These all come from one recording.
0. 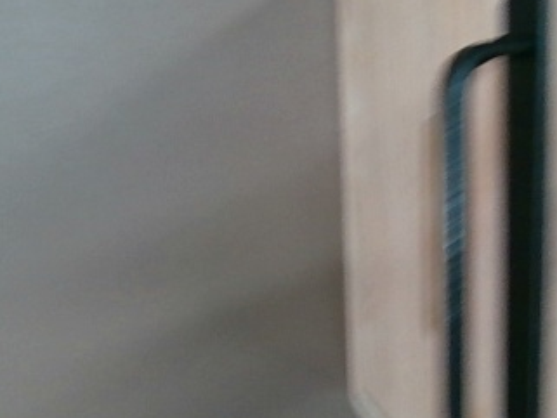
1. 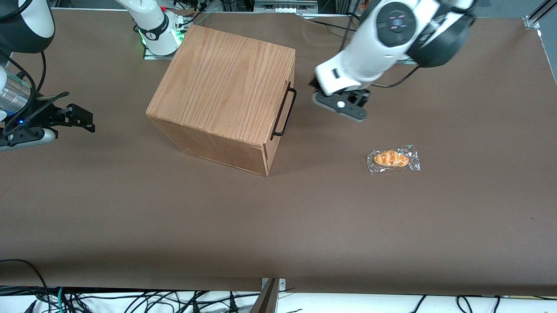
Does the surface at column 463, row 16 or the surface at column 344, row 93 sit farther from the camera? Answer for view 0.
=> The surface at column 344, row 93 is farther.
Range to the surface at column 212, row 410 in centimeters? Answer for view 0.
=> 50.5 cm, roughly.
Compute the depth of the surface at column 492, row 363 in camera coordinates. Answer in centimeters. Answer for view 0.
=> About 27.3 cm from the camera.
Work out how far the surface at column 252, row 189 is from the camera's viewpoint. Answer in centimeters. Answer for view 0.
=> It's roughly 48.3 cm from the lens.
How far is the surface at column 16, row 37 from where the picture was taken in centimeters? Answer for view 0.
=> Approximately 43.2 cm.
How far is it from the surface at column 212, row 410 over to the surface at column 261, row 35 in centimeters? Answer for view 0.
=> Straight line: 27.7 cm.
